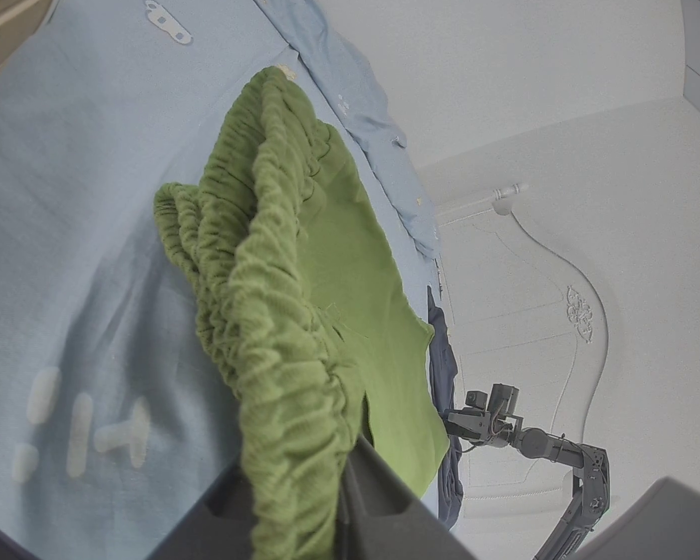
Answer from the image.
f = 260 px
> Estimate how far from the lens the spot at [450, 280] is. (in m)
1.196 m
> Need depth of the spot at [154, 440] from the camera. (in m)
0.068 m
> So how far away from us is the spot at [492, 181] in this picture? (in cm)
138.8 cm
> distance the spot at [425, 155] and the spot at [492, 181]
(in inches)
19.4 in
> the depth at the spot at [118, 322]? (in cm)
6.8 cm
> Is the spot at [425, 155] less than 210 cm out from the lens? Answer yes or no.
Yes
